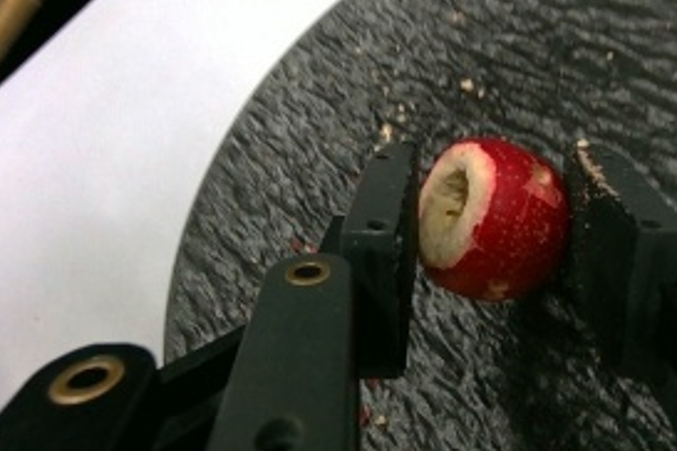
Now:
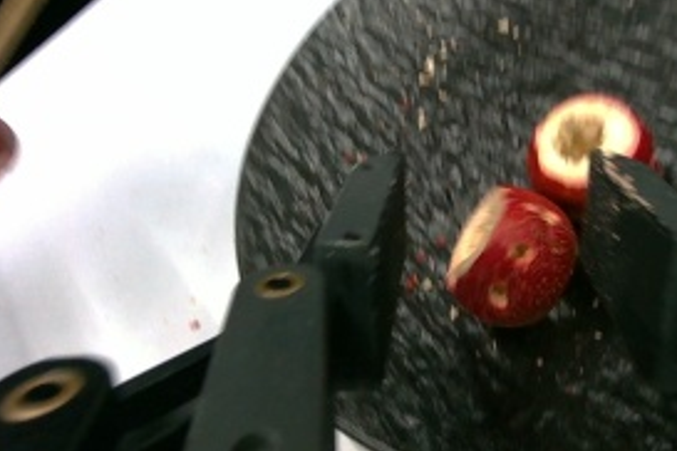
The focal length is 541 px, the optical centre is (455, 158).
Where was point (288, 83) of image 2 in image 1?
[230, 155]
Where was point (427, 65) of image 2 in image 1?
[384, 135]
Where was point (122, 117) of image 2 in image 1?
[74, 179]
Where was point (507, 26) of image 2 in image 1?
[471, 87]
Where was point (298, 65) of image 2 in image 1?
[241, 135]
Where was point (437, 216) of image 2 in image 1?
hidden
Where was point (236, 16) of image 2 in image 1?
[192, 62]
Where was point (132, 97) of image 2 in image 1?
[85, 156]
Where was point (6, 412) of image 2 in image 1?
on the gripper
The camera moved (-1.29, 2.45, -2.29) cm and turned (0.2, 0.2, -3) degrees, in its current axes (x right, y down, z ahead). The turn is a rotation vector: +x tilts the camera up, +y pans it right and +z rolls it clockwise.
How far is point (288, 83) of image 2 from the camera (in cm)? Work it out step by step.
Same point in image 1: (230, 155)
Lens distortion: small
With the camera's turn undone = (230, 155) rotated by (-0.2, -0.2, 3) degrees = (228, 145)
Disparity in y = 145 - 83 = 62 px
Pixels from centre = 145 - 158 = -13 px
Depth = (focal length * move down - pixels from centre * move ahead) / disparity = (541 * 2.45 - (-13) * (-2.29)) / 62 = (1325.45 - 29.77) / 62 = 1295.68 / 62 = 20.9 cm
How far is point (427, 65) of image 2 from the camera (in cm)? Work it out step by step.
Same point in image 1: (384, 135)
Lens distortion: small
With the camera's turn undone = (384, 135) rotated by (-0.2, -0.2, 3) degrees = (383, 133)
Disparity in y = 133 - 65 = 68 px
Pixels from centre = 133 - 158 = -25 px
Depth = (focal length * move down - pixels from centre * move ahead) / disparity = (541 * 2.45 - (-25) * (-2.29)) / 68 = (1325.45 - 57.25) / 68 = 1268.2 / 68 = 18.7 cm
